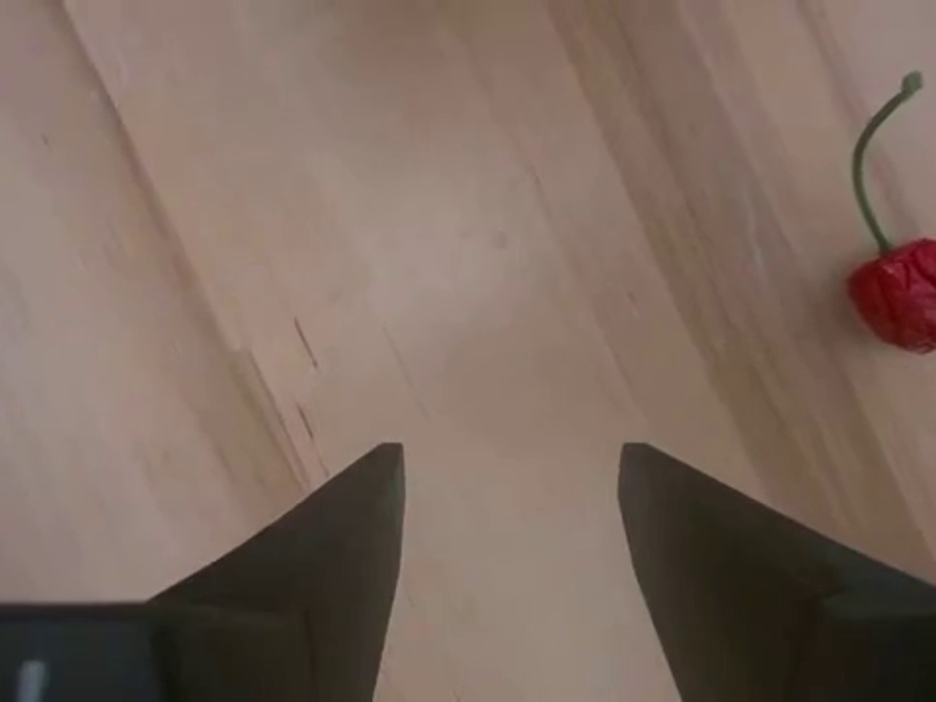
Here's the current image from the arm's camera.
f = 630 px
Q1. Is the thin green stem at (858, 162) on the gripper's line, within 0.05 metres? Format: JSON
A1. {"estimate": false}

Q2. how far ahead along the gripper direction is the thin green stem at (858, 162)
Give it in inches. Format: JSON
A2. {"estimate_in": 1.7}

